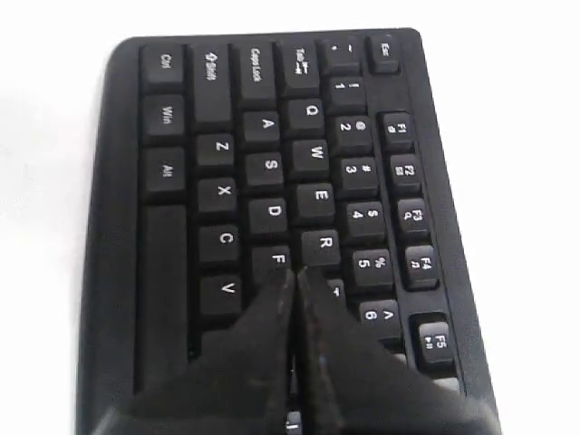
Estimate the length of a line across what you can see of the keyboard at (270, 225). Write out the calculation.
Real size ≈ 14.2 cm
Opposite edges: (88, 237), (455, 214)
Size in pixels = √((455 − 88)² + (237 − 214)²) = 368 px
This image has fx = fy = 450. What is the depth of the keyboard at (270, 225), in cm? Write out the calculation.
Depth = focal length × real size ÷ size in pixels = 450 × 14.2 ÷ 368 = 17.4 cm
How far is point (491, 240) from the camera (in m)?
0.20
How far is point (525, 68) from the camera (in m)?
0.22
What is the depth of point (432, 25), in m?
0.22
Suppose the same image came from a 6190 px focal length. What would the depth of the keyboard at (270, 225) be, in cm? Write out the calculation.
Depth = focal length × real size ÷ size in pixels = 6190 × 14.2 ÷ 368 = 238.9 cm
